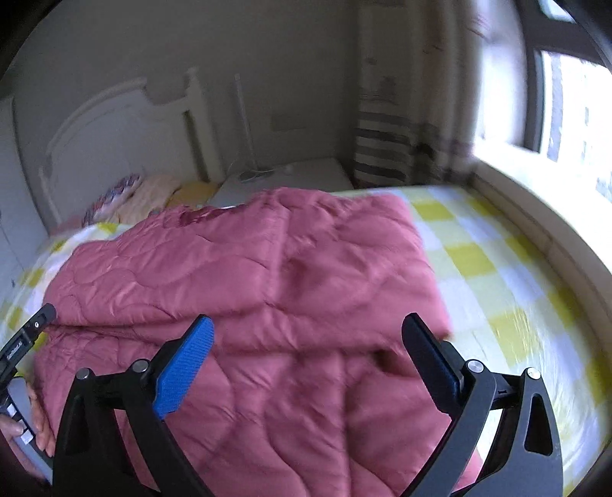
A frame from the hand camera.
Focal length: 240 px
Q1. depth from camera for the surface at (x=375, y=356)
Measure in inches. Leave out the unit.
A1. 6.3

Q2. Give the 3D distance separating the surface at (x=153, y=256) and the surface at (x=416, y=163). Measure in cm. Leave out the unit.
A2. 68.2

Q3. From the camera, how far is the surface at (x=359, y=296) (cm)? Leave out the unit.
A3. 18.1

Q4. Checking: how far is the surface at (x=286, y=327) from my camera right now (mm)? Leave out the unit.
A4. 172

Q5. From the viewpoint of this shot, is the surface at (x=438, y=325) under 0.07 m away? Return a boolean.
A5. false

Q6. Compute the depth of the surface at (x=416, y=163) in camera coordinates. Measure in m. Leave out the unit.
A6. 0.609

